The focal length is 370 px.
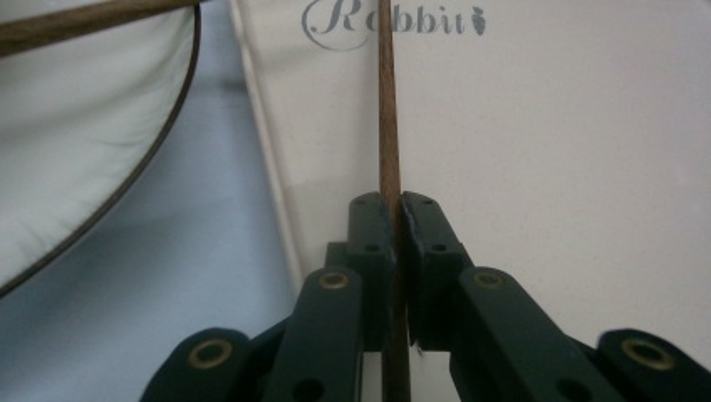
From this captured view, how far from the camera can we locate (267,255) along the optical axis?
0.116m

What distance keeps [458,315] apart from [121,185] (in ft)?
0.251

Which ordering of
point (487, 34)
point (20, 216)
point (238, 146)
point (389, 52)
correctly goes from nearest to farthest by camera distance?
point (20, 216)
point (238, 146)
point (389, 52)
point (487, 34)

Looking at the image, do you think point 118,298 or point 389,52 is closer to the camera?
point 118,298

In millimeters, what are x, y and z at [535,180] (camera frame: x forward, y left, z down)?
(161, -80, -9)

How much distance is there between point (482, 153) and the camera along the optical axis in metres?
0.157

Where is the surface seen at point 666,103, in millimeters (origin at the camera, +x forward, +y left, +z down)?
(217, -186, -59)

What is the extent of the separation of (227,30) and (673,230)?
0.225 meters

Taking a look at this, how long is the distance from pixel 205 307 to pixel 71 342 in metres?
0.033

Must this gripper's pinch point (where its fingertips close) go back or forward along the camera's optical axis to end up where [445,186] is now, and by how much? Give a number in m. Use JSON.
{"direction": "forward", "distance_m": 0.031}

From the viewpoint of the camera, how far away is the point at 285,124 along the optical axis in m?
0.132

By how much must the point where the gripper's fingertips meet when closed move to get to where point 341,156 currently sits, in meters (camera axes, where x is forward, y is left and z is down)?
(0.021, 0.015, -0.024)

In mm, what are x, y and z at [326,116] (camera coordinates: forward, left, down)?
(139, 11, -32)

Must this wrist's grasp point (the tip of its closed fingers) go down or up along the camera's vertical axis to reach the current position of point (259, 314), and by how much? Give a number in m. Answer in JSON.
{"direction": "down", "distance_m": 0.026}

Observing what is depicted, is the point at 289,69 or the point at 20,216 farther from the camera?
the point at 289,69

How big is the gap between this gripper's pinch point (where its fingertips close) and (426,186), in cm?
3.6

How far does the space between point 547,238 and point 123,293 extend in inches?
6.05

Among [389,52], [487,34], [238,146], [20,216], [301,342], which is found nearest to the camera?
[301,342]

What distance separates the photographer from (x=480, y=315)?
0.062 meters

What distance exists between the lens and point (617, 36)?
0.742 ft

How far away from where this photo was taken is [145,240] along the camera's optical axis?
0.106 m

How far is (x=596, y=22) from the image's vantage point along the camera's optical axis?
0.224m

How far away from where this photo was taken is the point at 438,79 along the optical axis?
6.45 inches

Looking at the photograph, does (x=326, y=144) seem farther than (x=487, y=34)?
No

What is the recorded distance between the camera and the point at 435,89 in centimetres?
16.1
